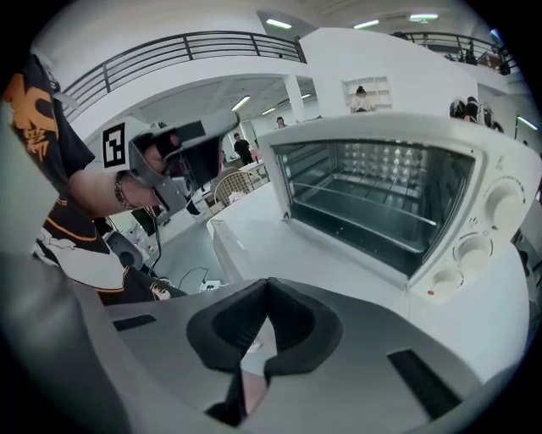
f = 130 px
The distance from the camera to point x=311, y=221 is 33.1 cm.
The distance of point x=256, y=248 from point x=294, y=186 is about 20.8 cm.
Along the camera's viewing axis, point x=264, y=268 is 30.6 cm out.
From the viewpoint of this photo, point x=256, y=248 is 37.0 cm away.
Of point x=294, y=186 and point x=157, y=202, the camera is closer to point x=157, y=202.
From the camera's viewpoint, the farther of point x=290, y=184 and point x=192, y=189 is point x=290, y=184.
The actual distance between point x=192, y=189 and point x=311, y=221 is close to 28.3 cm.
